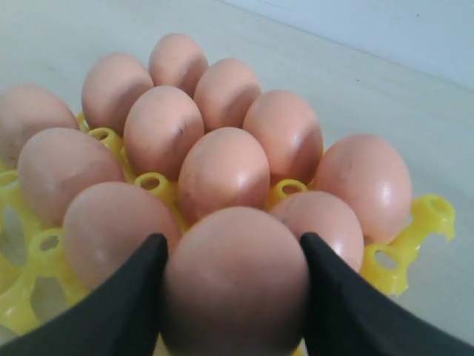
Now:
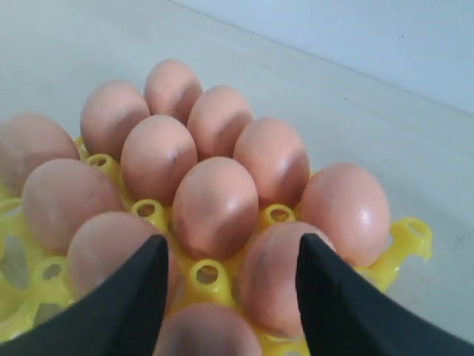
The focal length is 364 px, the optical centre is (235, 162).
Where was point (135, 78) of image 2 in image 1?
[139, 60]
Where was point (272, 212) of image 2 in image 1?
[284, 187]
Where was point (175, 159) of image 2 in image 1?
[181, 130]
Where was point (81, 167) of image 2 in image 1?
[79, 137]
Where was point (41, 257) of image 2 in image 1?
[39, 230]
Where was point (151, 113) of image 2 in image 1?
[155, 85]
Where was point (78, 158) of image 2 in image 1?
[78, 129]
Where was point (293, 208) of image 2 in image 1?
[307, 183]
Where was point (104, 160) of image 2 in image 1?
[106, 134]
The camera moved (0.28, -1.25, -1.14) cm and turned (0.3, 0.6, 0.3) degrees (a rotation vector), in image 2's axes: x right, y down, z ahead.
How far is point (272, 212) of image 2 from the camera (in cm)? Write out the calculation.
Same point in image 1: (284, 187)
Lens distortion: small
Without the rotation = (284, 187) rotated by (-0.3, -0.6, -0.3) degrees = (280, 189)
Parallax in y = 189 − 212 = -23 px
Pixels from centre = 189 − 162 = 27 px
Depth = (focal length × move down − pixels from centre × move ahead) / parallax = (364 × (-1.25) − 27 × (-1.14)) / (-23) = (-455 − (-30.78)) / (-23) = -424.22 / (-23) = 18.4 cm
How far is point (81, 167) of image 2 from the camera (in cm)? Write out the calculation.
Same point in image 1: (79, 137)
Lens distortion: small
Without the rotation = (79, 137) rotated by (-0.3, -0.6, -0.3) degrees = (74, 140)
Parallax in y = 140 − 167 = -27 px
Pixels from centre = 140 − 162 = -22 px
Depth = (focal length × move down − pixels from centre × move ahead) / parallax = (364 × (-1.25) − (-22) × (-1.14)) / (-27) = (-455 − 25.08) / (-27) = -480.08 / (-27) = 17.8 cm
